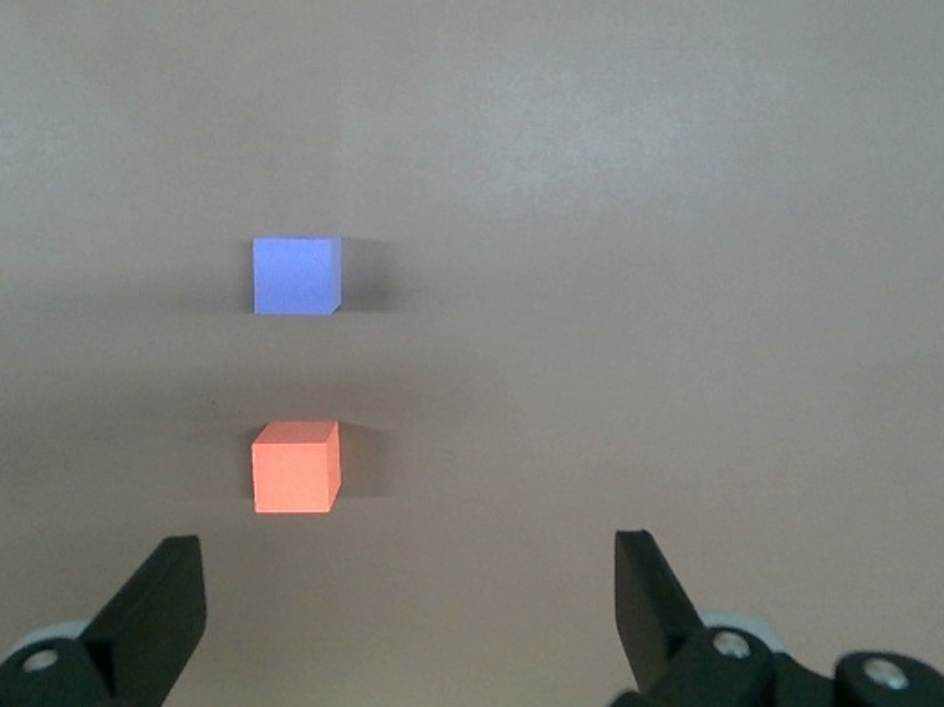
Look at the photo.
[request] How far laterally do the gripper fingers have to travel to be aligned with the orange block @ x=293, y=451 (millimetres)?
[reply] 119 to the left
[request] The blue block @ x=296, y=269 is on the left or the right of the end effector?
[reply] left
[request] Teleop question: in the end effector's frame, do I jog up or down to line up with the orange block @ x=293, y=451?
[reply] down
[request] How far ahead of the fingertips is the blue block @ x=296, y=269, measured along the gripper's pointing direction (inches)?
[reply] 15.5
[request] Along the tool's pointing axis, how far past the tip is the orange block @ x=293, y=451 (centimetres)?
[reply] 39.9
